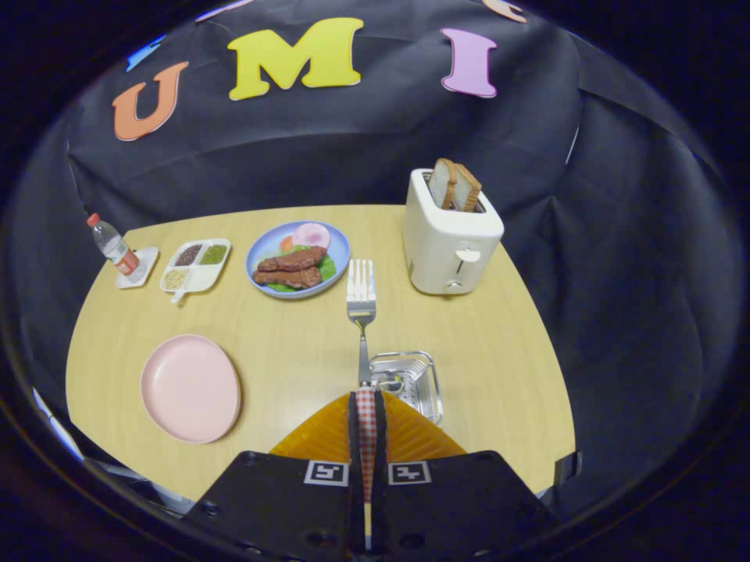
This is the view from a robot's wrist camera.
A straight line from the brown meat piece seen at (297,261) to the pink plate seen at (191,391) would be 32.2 centimetres long.
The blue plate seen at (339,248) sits 49.0 centimetres from the camera.
